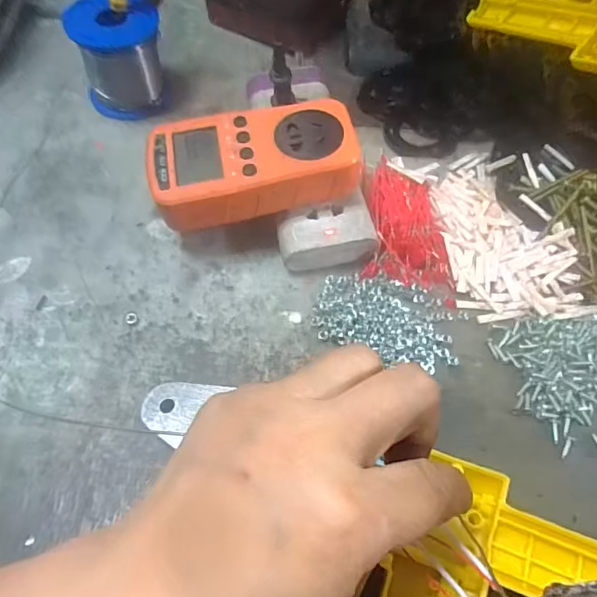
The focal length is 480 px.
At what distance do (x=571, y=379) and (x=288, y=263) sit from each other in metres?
0.19

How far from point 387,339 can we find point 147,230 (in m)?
0.18

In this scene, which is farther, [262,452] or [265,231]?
[265,231]

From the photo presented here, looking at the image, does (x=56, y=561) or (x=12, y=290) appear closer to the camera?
(x=56, y=561)

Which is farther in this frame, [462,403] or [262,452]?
[462,403]

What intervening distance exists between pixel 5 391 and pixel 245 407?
200 millimetres

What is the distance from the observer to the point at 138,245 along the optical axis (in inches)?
12.85

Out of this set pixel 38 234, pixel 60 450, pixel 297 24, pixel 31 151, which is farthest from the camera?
pixel 297 24

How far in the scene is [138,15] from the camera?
34.9cm

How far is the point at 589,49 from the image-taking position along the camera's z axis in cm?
35.6

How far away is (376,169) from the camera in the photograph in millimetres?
361

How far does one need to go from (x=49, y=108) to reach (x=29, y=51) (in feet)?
0.24

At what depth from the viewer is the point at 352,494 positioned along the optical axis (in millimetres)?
121

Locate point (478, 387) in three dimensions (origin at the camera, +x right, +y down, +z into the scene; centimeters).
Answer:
(10.9, 5.4, 28.7)

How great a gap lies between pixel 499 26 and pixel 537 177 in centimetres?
14.5

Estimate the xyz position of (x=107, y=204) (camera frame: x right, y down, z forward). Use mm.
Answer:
(-136, -67, 339)

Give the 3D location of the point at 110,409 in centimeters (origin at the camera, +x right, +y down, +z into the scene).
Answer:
(-10.6, 6.3, 27.0)

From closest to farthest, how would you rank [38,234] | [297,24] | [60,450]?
[60,450] < [38,234] < [297,24]

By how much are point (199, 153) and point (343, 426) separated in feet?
0.71

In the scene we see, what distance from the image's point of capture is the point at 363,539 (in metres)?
0.12

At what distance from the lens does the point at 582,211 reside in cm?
33.3

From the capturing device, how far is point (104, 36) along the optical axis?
346 millimetres

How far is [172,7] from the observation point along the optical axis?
457mm
